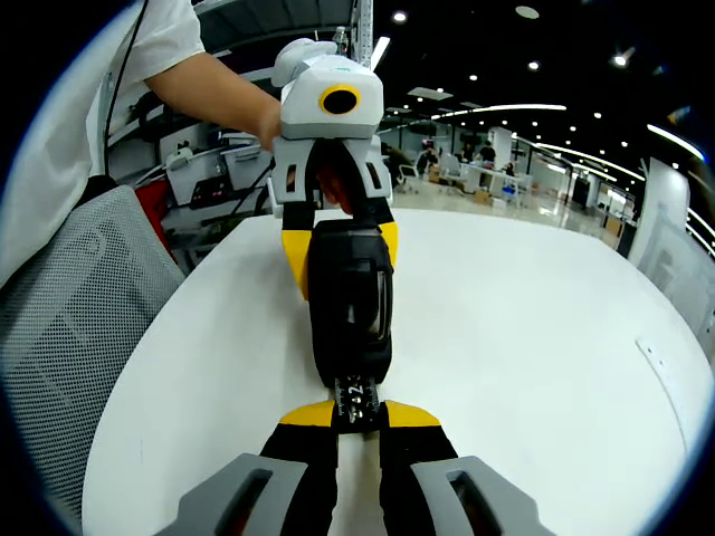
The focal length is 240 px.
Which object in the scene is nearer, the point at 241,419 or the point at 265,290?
the point at 241,419

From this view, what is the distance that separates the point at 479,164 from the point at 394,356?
5.334m

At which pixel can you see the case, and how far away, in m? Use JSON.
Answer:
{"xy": [349, 299], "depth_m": 0.120}

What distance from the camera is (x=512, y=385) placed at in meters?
0.134

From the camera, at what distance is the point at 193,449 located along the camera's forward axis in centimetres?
8.9

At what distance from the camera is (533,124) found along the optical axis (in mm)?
3463

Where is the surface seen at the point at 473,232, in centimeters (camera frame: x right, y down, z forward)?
(21.4, -9.5, 41.0)

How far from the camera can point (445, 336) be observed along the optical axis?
18.4 centimetres

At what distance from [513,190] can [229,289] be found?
16.767 ft

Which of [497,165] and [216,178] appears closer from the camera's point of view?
[216,178]

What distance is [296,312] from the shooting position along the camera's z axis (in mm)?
212

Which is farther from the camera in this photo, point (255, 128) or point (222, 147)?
point (222, 147)

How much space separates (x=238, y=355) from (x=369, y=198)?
161 millimetres

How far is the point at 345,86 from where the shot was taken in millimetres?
112

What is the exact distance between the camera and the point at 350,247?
128 mm

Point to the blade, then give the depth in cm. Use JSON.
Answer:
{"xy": [355, 400], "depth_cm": 11.2}

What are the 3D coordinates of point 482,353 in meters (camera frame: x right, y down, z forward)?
(0.096, 0.056, 0.164)

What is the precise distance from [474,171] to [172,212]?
15.966ft

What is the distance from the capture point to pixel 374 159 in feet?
0.579
